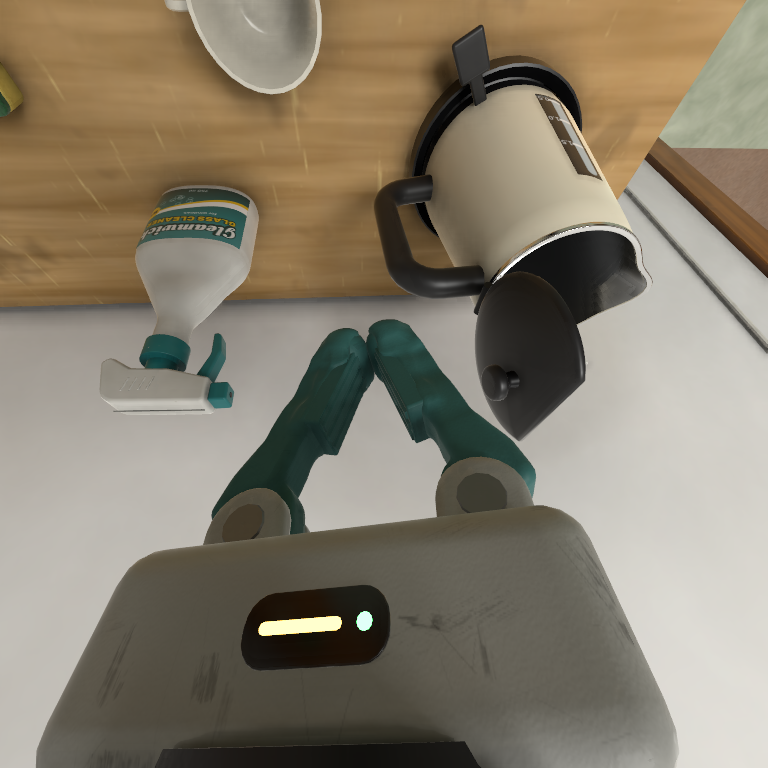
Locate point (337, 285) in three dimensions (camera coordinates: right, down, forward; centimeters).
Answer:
(-7.1, -15.1, 50.6)

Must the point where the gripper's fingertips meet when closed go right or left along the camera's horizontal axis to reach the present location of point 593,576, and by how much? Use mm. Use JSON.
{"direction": "right", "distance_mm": 30}

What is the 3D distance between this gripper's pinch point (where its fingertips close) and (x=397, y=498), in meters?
0.288

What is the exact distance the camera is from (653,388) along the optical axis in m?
0.470

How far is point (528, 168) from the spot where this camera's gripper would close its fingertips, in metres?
0.224

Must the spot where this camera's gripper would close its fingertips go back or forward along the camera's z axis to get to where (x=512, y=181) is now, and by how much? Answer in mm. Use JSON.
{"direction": "forward", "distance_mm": 128}

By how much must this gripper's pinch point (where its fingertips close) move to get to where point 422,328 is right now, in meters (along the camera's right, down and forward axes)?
(0.064, -0.072, 0.386)

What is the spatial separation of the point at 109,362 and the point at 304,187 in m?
0.272

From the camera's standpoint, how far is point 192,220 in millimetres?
328

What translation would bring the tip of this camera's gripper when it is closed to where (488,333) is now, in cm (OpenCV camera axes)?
(8.2, -2.4, 12.1)

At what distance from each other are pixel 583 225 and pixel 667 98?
0.915 feet

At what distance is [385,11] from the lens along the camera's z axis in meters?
0.271

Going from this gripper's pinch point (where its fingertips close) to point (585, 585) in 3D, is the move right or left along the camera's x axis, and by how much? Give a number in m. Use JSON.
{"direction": "right", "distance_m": 0.028}

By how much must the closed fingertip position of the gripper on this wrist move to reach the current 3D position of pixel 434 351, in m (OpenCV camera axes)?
(0.079, -0.034, 0.364)

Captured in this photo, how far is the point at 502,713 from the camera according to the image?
32 millimetres

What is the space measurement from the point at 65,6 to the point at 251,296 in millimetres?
301

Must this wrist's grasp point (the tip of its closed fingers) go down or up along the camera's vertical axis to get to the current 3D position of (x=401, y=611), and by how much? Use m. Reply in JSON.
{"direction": "down", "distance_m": 0.041}

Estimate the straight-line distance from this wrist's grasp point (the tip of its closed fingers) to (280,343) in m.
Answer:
0.389

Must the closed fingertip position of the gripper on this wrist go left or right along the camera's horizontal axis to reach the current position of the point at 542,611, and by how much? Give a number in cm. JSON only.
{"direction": "right", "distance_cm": 2.3}

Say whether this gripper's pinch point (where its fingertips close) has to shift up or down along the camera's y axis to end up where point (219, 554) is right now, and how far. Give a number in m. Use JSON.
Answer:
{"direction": "down", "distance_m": 0.040}
